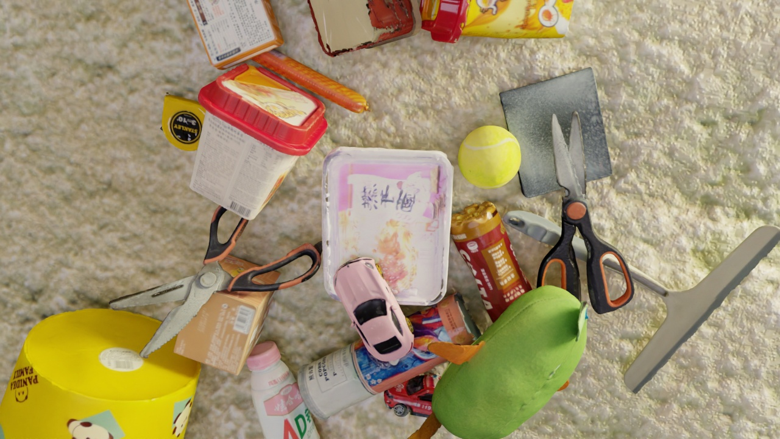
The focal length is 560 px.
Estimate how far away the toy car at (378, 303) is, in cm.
59.9
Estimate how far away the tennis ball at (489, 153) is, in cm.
58.3
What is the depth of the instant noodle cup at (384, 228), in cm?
61.7
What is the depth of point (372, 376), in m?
0.626
